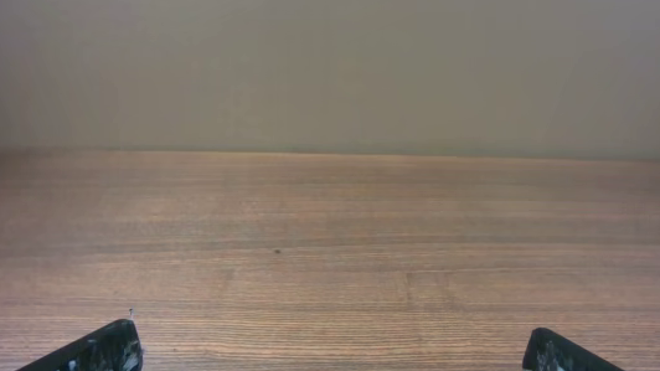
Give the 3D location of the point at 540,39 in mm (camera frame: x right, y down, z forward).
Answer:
(295, -205, 563)

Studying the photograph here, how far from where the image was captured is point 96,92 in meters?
0.59

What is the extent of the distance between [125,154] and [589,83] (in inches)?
27.54

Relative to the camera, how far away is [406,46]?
569 mm

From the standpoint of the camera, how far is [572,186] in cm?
54.6

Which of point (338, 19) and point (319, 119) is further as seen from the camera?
point (319, 119)

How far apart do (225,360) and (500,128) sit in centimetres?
52.5

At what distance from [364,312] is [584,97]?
506 millimetres

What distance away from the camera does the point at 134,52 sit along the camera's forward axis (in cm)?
57.2

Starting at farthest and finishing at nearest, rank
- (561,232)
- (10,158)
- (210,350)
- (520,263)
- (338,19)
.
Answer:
(10,158) > (338,19) > (561,232) > (520,263) > (210,350)

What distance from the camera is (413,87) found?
1.949ft

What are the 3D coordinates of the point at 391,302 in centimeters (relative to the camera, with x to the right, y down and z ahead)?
(5.3, 10.1, 34.5)

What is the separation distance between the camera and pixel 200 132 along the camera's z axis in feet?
2.05

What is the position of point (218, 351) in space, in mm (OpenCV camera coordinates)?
(-83, 124, 295)

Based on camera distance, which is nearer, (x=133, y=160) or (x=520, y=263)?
(x=520, y=263)

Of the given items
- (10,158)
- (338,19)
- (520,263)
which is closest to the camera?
(520,263)

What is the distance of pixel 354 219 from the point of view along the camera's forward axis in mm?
463

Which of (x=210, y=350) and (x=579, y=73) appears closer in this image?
(x=210, y=350)

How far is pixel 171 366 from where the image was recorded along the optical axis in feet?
0.93

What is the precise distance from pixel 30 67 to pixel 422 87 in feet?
1.84

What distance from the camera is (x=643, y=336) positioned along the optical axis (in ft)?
1.03

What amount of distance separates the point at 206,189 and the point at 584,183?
1.708ft

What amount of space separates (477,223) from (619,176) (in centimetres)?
28.9
